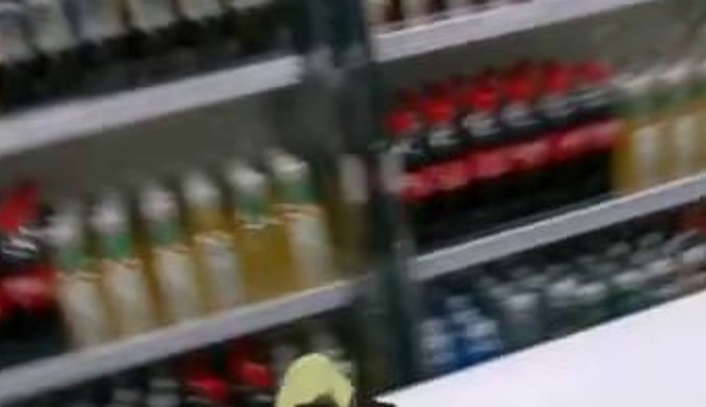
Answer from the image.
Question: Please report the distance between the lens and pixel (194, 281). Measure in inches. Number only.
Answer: 41.4

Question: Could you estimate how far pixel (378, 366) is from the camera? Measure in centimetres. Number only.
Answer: 108.8

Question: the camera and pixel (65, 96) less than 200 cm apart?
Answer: yes

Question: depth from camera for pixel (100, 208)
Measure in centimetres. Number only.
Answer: 107.5

